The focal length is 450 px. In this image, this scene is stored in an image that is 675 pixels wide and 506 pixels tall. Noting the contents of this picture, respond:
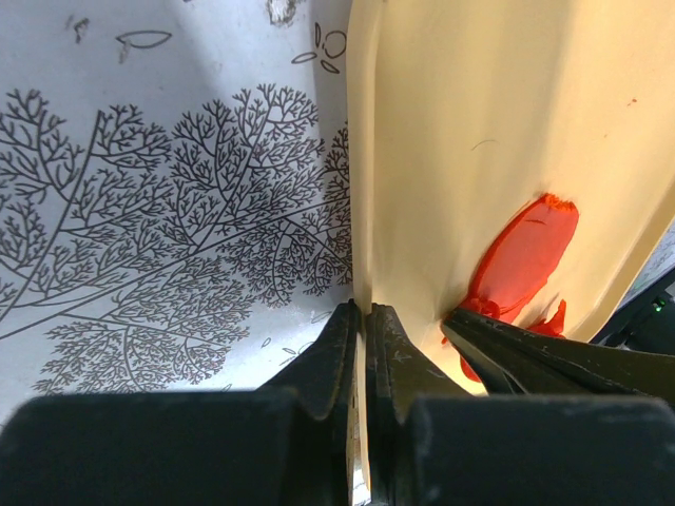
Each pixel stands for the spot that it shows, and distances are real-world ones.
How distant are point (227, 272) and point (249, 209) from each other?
19 millimetres

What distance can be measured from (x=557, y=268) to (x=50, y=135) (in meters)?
0.23

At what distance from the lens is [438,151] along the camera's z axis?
12.7 cm

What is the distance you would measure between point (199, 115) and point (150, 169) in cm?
1.4

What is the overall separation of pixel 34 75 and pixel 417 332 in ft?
0.50

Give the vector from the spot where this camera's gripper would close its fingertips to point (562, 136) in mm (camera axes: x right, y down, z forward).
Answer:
(71, -62, 8)

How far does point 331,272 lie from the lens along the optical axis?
0.453ft

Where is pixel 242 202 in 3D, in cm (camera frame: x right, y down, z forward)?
(-2.1, -1.1, 10.5)

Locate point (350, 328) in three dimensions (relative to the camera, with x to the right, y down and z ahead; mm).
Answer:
(4, 19, 114)

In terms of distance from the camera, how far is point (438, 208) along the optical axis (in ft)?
0.47

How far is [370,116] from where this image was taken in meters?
0.10

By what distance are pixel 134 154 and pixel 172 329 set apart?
0.05 meters

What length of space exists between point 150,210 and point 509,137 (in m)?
0.11

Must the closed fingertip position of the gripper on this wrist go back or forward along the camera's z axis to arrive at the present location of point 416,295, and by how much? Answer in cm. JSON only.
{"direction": "forward", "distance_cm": 1.9}

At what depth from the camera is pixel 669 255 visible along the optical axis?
0.38 m

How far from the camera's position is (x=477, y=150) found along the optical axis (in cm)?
13.5

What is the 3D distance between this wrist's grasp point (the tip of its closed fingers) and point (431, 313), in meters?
0.04

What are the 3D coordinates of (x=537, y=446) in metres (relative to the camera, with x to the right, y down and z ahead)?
(0.014, 0.013, 0.030)

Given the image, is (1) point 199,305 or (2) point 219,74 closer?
(2) point 219,74

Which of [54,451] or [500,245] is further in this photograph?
[500,245]

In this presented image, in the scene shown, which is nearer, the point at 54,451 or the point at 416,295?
the point at 54,451

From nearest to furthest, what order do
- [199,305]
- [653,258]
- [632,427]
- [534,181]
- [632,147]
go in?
[632,427], [199,305], [534,181], [632,147], [653,258]

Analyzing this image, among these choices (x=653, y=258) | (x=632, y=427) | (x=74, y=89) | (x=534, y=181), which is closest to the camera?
(x=632, y=427)

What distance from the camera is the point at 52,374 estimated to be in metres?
0.11

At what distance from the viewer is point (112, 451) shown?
32 mm

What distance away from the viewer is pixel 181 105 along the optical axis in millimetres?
84

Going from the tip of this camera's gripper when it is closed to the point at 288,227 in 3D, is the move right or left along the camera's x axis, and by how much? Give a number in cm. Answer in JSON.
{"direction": "left", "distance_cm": 2.2}
